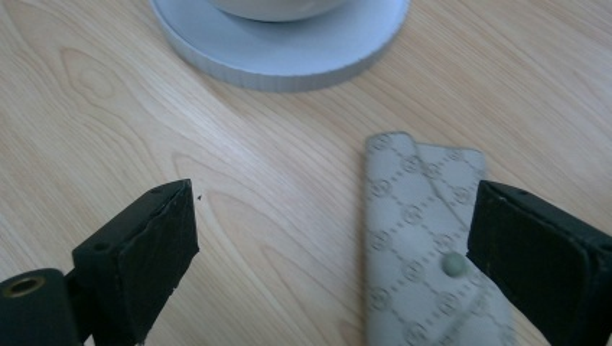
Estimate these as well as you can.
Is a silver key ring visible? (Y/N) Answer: N
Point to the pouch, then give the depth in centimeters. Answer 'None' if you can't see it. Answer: (425, 238), 13 cm
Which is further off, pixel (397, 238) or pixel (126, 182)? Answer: pixel (126, 182)
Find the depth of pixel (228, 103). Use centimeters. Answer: roughly 18 cm
